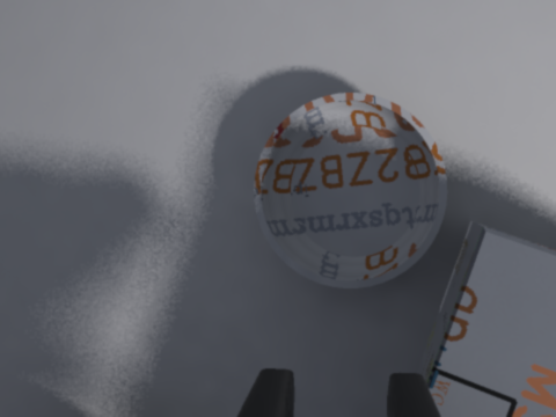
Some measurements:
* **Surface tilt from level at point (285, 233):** 61°
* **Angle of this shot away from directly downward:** 16°
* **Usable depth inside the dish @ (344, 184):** 0.5 inches
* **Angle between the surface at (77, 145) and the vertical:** 90°
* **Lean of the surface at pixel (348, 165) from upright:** 90°
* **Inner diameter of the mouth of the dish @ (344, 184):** 2.0 inches
